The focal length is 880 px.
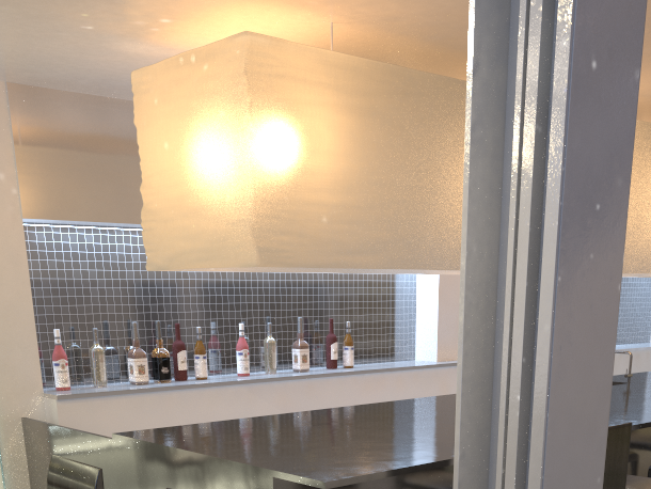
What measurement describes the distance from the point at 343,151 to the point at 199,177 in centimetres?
31

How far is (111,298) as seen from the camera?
2.98m

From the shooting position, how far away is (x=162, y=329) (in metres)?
3.09

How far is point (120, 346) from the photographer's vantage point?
2.98 metres

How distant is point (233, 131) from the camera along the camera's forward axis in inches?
78.1

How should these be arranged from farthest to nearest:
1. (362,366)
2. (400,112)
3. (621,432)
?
(362,366)
(400,112)
(621,432)

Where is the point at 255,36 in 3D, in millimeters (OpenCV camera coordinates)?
(-131, -362, 1967)

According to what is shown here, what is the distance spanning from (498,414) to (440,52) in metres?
1.28

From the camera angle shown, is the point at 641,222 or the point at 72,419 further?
the point at 641,222

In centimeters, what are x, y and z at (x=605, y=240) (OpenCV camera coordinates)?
(36, 0, 122)

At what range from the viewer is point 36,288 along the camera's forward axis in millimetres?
2824

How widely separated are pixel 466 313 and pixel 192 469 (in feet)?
2.95

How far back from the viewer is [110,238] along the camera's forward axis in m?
3.00

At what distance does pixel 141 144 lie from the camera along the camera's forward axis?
2.26 m

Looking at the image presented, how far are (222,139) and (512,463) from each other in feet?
3.50

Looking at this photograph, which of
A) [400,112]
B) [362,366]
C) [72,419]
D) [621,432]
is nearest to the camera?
[621,432]

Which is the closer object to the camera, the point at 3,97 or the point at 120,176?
the point at 3,97

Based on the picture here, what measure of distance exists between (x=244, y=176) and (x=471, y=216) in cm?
77

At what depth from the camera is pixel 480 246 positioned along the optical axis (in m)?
1.29

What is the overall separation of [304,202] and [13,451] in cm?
123

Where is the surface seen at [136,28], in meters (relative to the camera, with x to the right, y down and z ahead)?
(-0.40, -0.42, 2.20)

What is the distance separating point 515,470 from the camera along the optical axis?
3.84ft

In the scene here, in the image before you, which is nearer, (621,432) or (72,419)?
(621,432)
